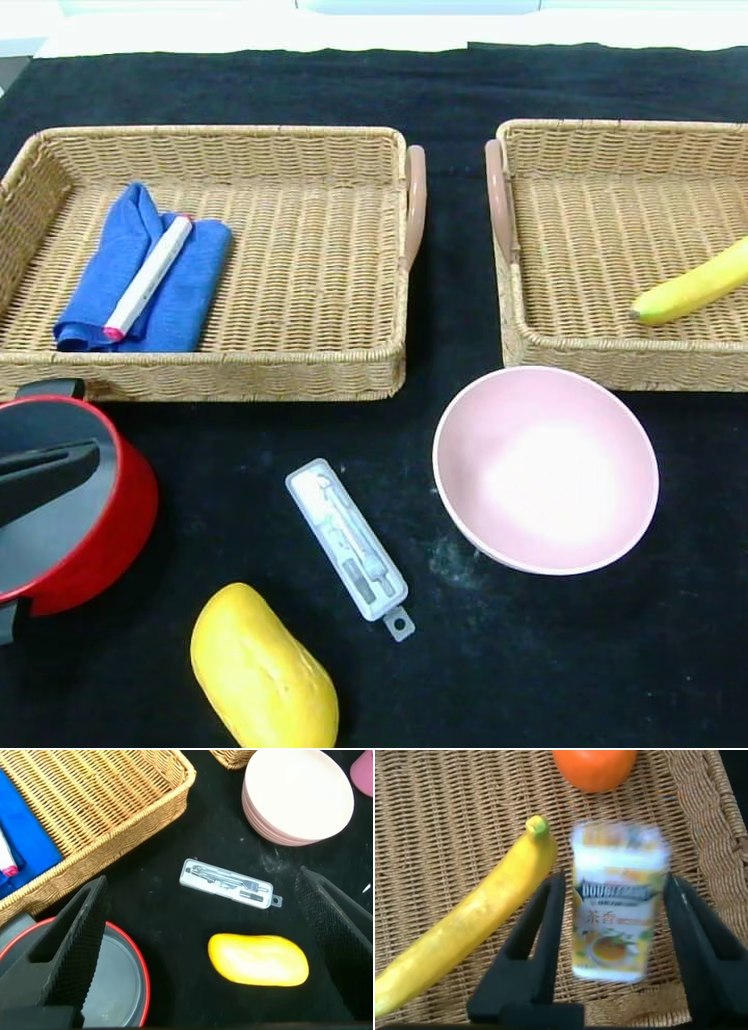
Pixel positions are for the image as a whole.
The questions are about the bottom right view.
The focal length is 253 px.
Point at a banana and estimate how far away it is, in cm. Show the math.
Location: (457, 945)
Opposite edges: (445, 917), (476, 947)
Size in the image = √((476 - 445)² + (947 - 917)²) = 43 px
Actual size ≈ 3.3 cm
Depth = focal length × actual size / size in the image = 253 × 3.3 / 43 = 19.4 cm
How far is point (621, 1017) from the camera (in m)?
0.197
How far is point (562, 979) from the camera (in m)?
0.224
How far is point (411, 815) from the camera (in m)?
0.242
